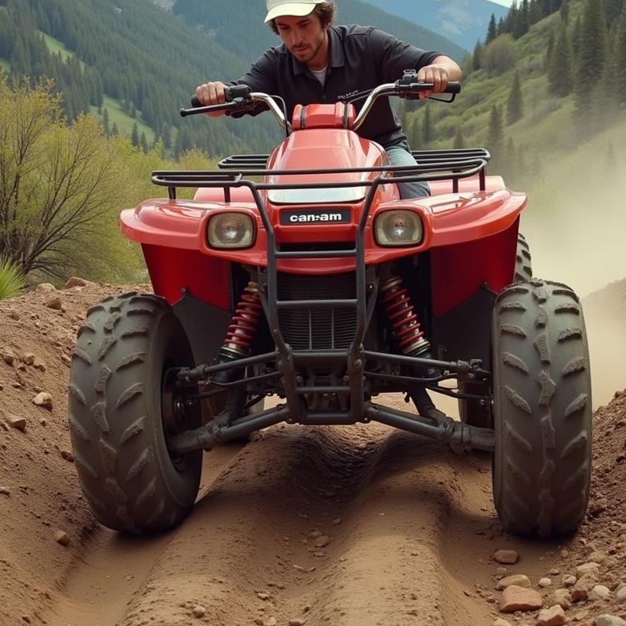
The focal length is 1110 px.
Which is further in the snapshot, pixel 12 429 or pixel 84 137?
pixel 84 137

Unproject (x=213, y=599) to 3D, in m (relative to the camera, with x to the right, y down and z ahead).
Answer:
(-0.40, 1.15, 4.48)

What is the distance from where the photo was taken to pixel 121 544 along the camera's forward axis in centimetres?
570

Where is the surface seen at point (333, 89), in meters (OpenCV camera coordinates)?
(0.12, -1.36, 6.77)

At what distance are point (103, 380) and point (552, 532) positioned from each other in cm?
219

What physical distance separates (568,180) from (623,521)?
69.7 meters

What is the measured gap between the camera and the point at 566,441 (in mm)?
4838

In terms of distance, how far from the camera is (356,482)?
658 cm

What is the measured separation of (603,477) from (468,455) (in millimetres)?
1133

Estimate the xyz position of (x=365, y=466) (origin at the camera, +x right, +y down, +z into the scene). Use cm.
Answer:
(33, 96, 693)

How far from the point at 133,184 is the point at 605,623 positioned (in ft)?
102

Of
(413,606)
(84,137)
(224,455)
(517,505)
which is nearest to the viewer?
(413,606)

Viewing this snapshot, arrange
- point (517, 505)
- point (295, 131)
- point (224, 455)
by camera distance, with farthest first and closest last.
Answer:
point (224, 455)
point (295, 131)
point (517, 505)

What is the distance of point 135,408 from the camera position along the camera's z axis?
525 cm

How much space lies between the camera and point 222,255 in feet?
17.2

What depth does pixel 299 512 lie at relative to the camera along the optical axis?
5898 mm

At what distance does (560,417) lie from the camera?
4829mm

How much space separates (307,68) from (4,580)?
3490 mm

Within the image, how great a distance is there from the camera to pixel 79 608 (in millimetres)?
5067

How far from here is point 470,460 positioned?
22.4 feet

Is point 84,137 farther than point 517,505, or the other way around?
point 84,137

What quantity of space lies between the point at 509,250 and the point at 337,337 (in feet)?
3.86

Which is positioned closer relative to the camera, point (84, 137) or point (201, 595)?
point (201, 595)
